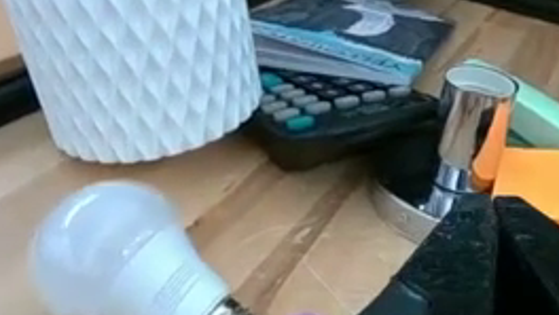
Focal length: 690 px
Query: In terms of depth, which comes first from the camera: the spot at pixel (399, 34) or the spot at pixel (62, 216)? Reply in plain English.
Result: It's the spot at pixel (62, 216).
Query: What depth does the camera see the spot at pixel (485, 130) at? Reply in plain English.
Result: Close to 35.0 centimeters.
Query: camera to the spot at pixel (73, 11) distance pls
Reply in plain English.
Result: It's roughly 32.9 centimeters from the lens.
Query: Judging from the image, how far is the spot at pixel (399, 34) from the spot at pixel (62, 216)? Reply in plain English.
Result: About 34.5 centimeters.
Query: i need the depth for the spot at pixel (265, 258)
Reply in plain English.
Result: Looks like 33.8 centimeters.
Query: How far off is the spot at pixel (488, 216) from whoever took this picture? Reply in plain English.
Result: 9.2 centimeters, roughly.
